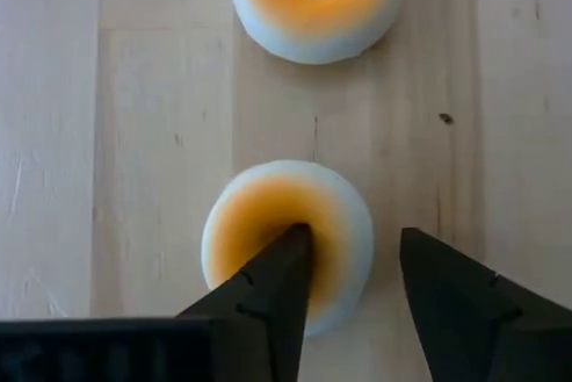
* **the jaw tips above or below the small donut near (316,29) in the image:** below
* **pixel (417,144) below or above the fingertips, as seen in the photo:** above
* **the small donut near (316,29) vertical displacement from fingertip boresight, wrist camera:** up by 6 centimeters
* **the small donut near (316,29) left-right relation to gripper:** left
